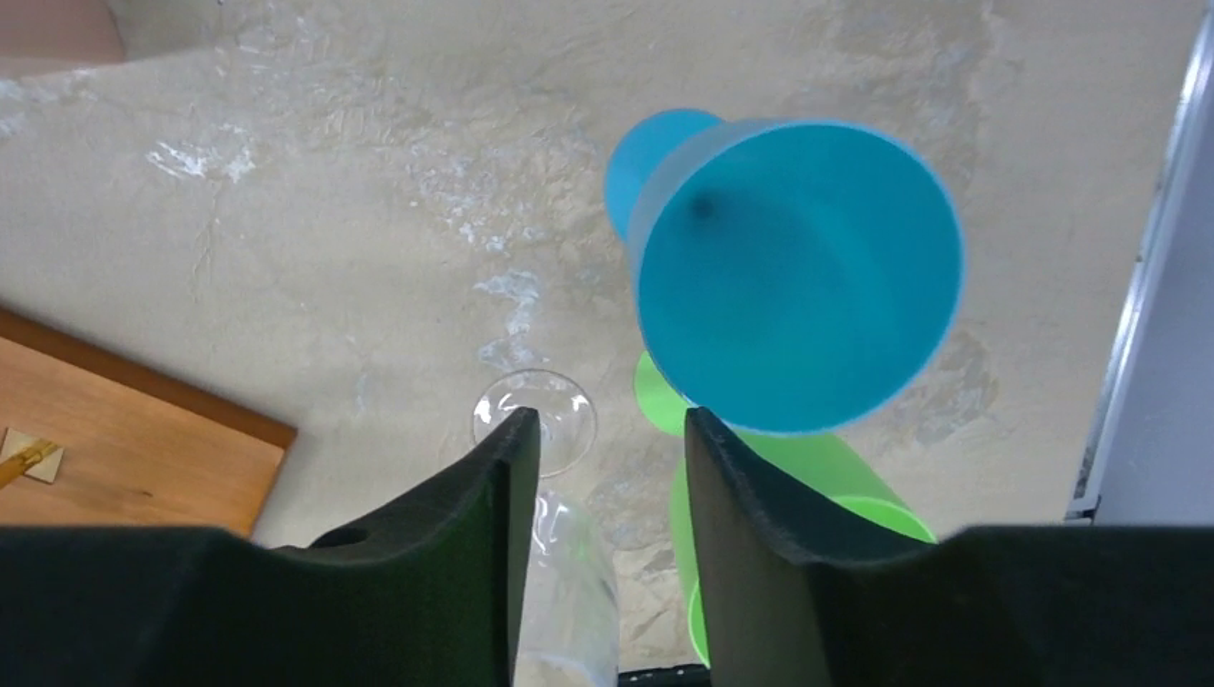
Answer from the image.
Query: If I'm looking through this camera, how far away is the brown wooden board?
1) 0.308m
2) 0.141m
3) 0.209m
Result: 1) 0.308m
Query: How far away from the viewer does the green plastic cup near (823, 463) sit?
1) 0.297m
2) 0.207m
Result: 2) 0.207m
